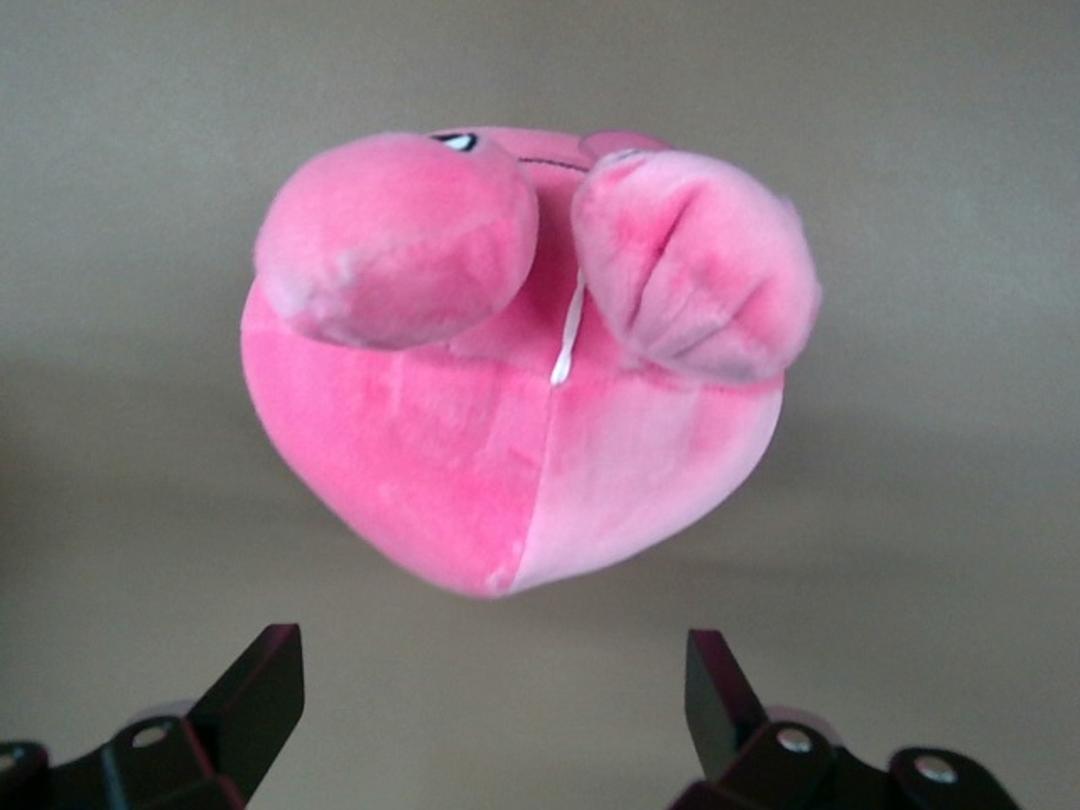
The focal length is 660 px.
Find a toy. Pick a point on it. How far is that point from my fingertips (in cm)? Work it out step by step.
Where the fingertips would meet: pixel (501, 645), depth ≈ 16.4 cm
Toy: pixel (523, 338), depth ≈ 15.3 cm
Forward = object depth - fingertip depth = 15.3 - 16.4 = -1.1 cm
Right of the fingertips ≈ 0.6 cm
Down from the fingertips ≈ -7.6 cm
Total distance = √(forward² + right² + down²) = √((-1.1)² + 0.6² + (-7.6)²) = 7.7 cm
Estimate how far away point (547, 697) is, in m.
0.331
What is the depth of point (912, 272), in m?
0.292
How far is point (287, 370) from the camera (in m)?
0.189
